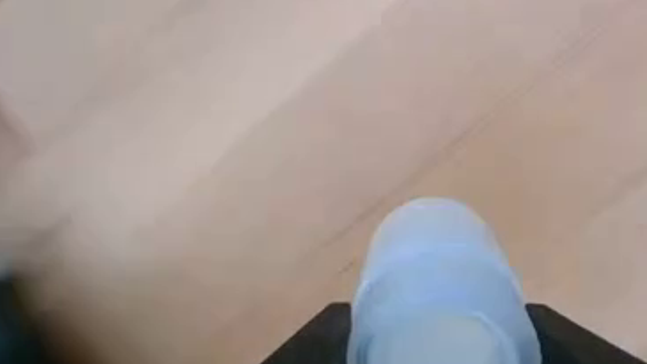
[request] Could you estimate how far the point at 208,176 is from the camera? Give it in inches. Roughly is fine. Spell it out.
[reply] eight inches
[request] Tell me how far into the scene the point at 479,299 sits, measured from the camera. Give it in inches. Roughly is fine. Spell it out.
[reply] three inches
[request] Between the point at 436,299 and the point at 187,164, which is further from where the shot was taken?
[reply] the point at 187,164
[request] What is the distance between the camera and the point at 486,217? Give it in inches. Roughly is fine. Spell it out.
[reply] seven inches
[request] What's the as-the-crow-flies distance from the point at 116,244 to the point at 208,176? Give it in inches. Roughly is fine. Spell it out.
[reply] two inches
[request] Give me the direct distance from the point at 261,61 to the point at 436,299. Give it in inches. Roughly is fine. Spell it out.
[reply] five inches
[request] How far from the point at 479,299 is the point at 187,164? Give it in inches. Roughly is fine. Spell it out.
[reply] six inches
